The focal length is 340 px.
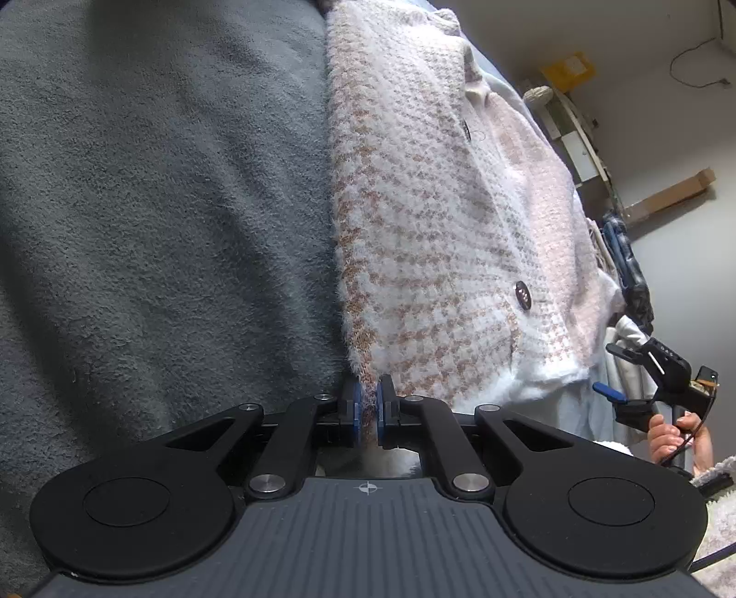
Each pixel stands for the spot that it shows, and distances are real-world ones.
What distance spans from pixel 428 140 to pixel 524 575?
244mm

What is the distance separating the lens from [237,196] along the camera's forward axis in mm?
134

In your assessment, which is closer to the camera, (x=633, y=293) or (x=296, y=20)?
(x=296, y=20)

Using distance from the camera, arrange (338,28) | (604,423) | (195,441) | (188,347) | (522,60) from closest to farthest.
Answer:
(195,441)
(188,347)
(338,28)
(604,423)
(522,60)

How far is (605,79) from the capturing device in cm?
143.2

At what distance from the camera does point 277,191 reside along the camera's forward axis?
0.492ft

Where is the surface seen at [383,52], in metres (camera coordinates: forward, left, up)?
(0.227, -0.010, 0.202)

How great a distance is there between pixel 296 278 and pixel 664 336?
1.982 metres

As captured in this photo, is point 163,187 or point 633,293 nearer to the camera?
point 163,187

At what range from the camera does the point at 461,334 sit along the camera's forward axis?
19.7cm

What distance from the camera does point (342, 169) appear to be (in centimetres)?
16.6

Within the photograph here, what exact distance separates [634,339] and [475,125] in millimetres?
562

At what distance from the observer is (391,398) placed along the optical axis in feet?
0.375

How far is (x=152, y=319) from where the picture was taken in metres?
0.099

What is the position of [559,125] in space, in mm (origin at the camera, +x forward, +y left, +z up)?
(1380, -940, 879)

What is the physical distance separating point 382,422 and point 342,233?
90 millimetres

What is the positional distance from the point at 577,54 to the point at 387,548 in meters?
2.102

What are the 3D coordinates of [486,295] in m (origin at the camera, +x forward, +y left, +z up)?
(0.232, -0.080, 0.005)

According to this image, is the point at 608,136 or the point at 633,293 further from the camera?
the point at 608,136

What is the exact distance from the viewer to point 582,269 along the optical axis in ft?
1.426

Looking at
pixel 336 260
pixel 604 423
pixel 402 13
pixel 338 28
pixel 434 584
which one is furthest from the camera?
pixel 604 423

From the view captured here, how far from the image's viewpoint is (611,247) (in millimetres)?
660

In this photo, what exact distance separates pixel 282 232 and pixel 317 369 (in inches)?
2.43
